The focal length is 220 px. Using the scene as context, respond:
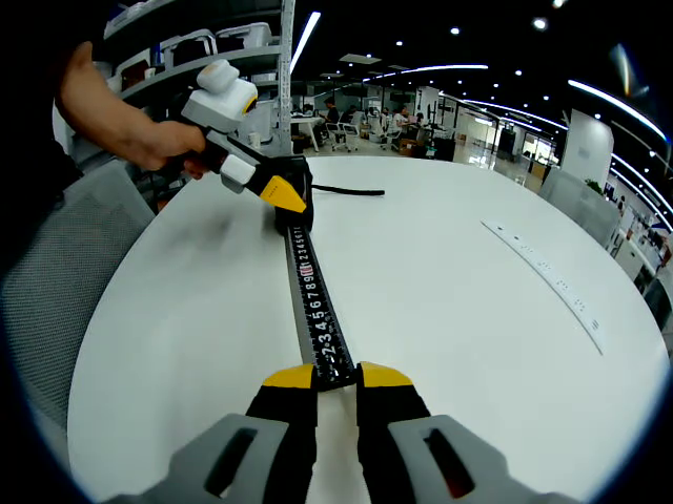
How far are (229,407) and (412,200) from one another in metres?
0.384

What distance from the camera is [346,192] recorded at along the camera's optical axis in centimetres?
36.8

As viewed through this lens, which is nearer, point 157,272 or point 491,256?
point 157,272

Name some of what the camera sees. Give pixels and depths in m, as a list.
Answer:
- case (298, 170): 0.234 m
- blade (312, 306): 0.161 m

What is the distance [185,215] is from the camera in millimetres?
312

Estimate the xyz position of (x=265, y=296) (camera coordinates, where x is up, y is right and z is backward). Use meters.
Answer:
(-0.033, -0.066, -0.186)

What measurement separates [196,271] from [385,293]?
19.9 centimetres

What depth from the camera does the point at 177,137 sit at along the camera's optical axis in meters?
0.150

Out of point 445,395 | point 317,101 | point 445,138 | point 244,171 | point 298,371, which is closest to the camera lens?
point 298,371

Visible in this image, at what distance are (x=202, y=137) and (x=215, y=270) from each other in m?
0.141

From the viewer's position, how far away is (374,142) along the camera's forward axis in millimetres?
4798

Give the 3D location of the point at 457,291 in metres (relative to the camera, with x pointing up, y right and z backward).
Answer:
(-0.032, 0.116, -0.198)

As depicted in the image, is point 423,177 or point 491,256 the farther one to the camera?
point 423,177

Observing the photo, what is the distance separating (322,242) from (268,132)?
1.168 m

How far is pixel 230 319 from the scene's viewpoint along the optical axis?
16.4cm

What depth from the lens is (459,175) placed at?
1.845 feet

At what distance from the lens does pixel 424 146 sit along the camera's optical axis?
13.398ft

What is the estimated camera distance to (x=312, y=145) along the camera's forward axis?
13.985 feet
